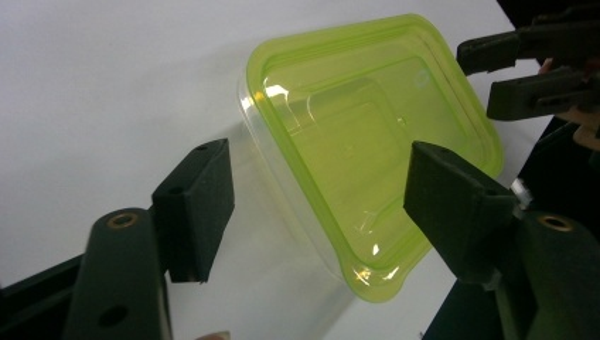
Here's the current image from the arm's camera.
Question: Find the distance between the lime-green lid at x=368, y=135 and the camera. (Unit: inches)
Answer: 8.1in

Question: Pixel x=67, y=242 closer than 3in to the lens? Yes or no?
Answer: No

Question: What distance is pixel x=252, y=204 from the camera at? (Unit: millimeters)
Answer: 156mm

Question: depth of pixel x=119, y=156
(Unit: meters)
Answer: 0.132m

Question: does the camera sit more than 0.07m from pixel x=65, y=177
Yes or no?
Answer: Yes

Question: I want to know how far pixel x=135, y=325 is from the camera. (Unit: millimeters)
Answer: 45mm

